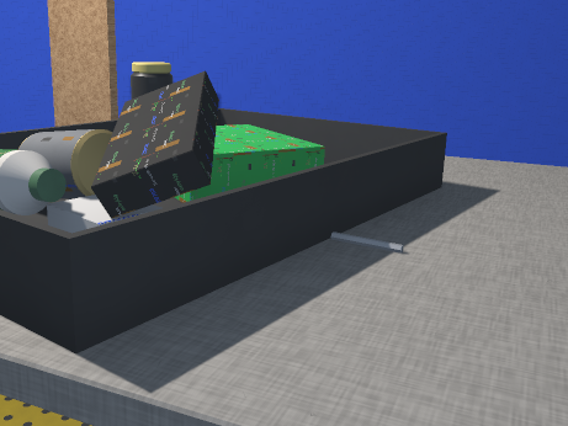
Q: distance between the box near <159, 147> and the bottle near <6, 180>?
(A) 411 millimeters
(B) 700 millimeters
(C) 241 millimeters
(D) 141 millimeters
Answer: D
Find the distance between the bottle near <6, 180> and the camera.
(A) 959 millimeters
(B) 1725 millimeters
(C) 533 millimeters
Answer: C
depth check: pixel <251, 172> vs the box near <159, 147>, which is farther
(A) pixel <251, 172>
(B) the box near <159, 147>
Answer: A
Is the separation between pixel <91, 278> and the camera under 600 millimeters?
(A) No
(B) Yes
Answer: B
Pixel <36, 280> from pixel <258, 227>, distance?
(A) 95 millimeters
(B) 188 millimeters
(C) 740 millimeters
(D) 373 millimeters
Answer: B
Figure out the depth difference between pixel <327, 148> and the closer pixel <36, 280>
(A) 1129 millimeters
(B) 130 millimeters
(C) 267 millimeters
(D) 549 millimeters
Answer: D
How far off is pixel <258, 227> from whoever took this picture?
(A) 511 millimeters
(B) 1039 millimeters
(C) 2110 millimeters
(D) 252 millimeters
Answer: A
Need depth of pixel <24, 371> from the camera.
(A) 703 millimeters
(B) 365 millimeters
Answer: B
